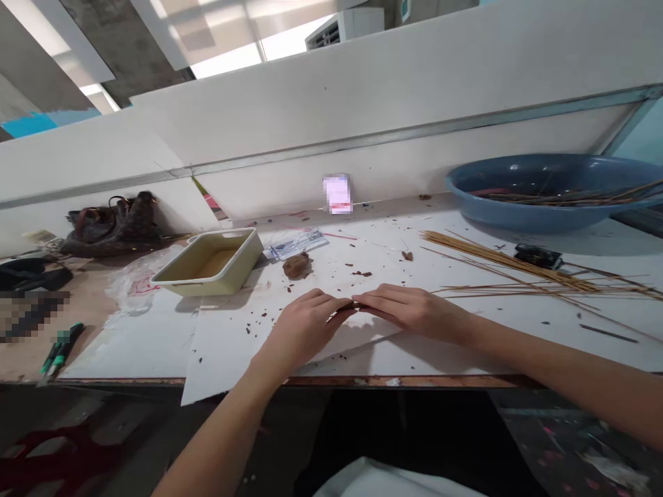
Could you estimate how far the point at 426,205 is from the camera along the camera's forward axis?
0.737 meters

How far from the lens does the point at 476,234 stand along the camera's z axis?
0.570m

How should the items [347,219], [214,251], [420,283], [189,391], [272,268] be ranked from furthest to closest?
1. [347,219]
2. [214,251]
3. [272,268]
4. [420,283]
5. [189,391]

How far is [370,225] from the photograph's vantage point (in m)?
0.681

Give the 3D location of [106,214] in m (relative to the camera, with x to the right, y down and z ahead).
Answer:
(-0.902, -0.180, 0.795)

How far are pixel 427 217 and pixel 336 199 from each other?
0.306 m

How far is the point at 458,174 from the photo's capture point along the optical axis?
2.259ft

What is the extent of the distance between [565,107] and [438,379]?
81.1 centimetres

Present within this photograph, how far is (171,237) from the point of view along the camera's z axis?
89.1 centimetres

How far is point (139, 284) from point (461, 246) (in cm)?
88.9

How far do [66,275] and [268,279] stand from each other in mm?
900

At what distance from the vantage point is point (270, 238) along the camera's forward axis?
696mm

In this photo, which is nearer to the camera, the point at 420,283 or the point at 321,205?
the point at 420,283

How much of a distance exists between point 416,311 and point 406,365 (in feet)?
0.443

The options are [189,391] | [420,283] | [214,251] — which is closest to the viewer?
[189,391]

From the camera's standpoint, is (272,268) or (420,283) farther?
(272,268)

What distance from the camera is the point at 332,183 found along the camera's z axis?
0.704m

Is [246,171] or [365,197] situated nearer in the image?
[246,171]

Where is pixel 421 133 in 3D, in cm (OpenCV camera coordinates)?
(22.8, -39.6, 56.5)

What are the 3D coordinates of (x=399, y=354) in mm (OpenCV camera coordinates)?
(102, 215, 336)

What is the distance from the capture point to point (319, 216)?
78.9cm

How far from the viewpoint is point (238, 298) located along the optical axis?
485 mm

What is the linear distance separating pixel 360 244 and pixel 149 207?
81.8 centimetres
